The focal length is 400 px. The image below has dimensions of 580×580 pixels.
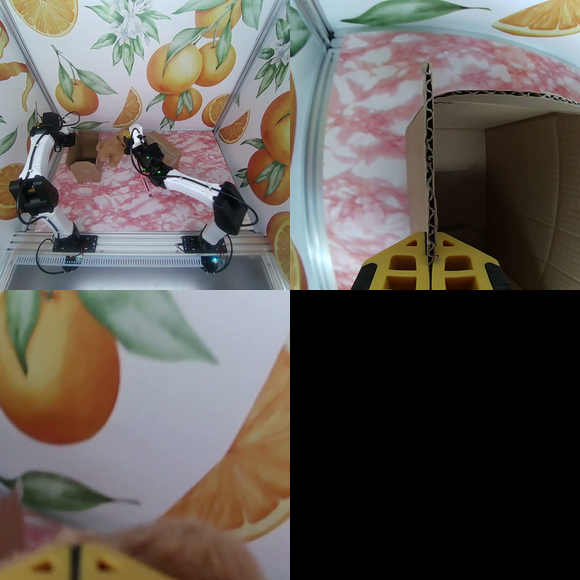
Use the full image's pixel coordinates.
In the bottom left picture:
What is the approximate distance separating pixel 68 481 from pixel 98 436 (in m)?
0.117

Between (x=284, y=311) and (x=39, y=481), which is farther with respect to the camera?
(x=39, y=481)

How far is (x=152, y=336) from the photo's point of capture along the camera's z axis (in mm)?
507

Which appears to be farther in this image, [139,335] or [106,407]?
[106,407]

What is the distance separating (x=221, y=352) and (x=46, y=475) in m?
0.384

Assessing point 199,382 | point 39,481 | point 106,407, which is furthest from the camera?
point 39,481

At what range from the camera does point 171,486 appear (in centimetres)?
58.0

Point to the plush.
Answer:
(199, 559)

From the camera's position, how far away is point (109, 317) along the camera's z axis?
523 millimetres

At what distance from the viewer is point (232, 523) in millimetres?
558

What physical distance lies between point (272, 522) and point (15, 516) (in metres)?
0.357

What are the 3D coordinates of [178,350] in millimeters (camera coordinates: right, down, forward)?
(44, -106, 499)

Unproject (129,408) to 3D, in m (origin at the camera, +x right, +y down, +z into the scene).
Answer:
(-0.022, -0.037, 0.563)

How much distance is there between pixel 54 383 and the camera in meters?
0.605

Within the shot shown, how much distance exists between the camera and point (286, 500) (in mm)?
508

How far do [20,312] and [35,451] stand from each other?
243 mm

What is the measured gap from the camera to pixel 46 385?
24.18 inches

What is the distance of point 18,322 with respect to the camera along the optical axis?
0.592m
